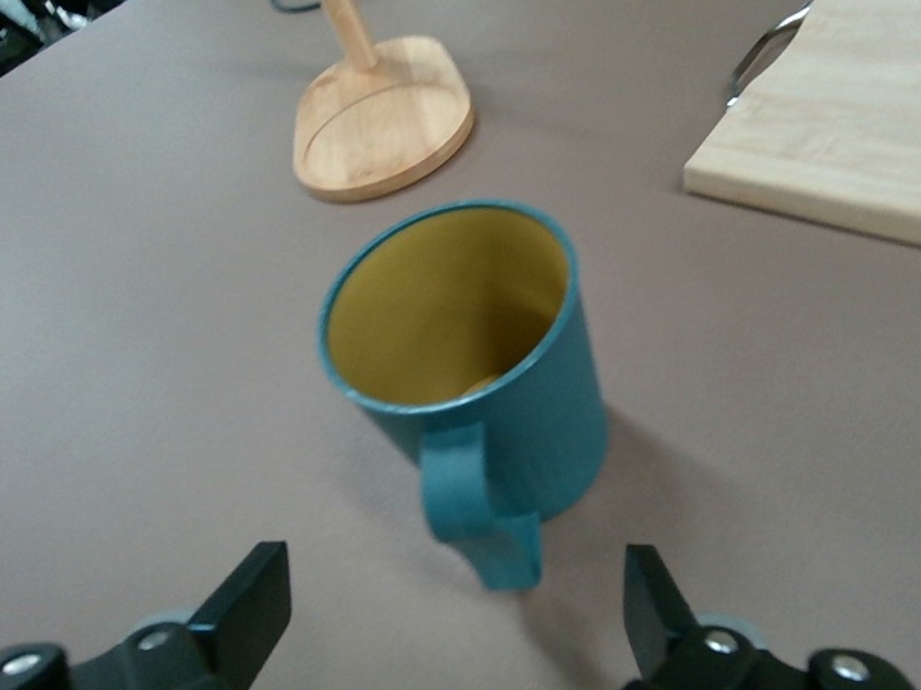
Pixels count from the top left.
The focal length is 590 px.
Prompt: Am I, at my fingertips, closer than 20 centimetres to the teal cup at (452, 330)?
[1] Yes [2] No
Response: 1

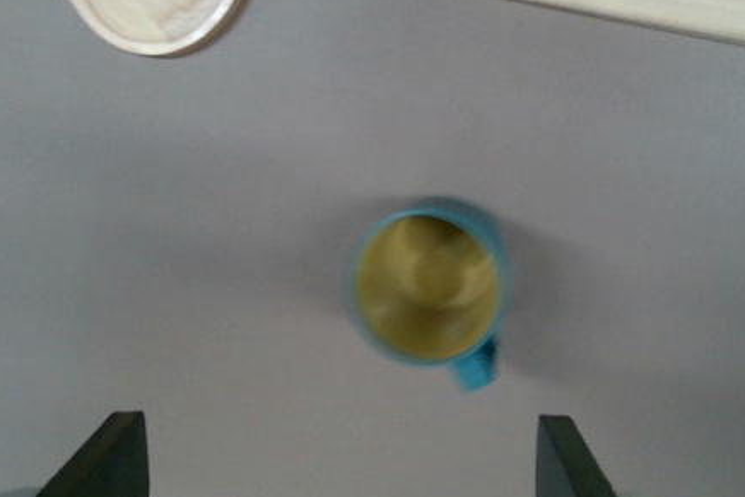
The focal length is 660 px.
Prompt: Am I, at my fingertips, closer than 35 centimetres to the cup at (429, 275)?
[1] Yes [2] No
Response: 1

